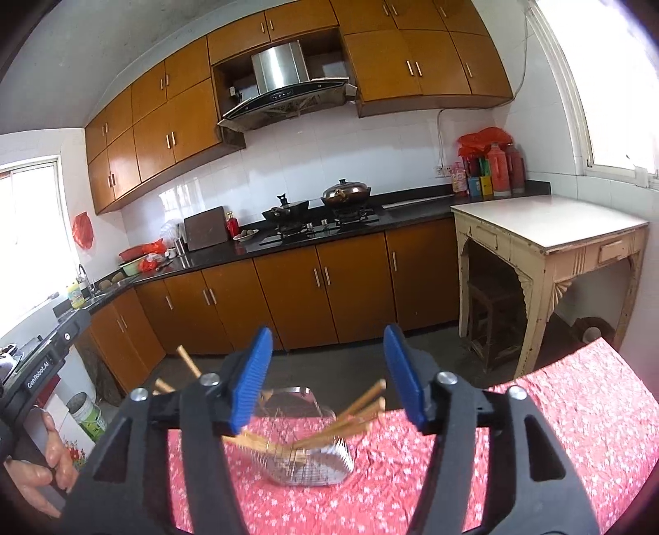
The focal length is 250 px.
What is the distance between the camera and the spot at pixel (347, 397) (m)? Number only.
1.17

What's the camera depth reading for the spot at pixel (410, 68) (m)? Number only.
1.11

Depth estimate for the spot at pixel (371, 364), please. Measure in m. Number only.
1.37

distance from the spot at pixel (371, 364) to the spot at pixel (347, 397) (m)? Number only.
0.27

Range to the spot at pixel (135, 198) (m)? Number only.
1.86

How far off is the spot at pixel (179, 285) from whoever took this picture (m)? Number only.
1.50

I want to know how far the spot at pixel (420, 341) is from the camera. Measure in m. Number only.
1.44

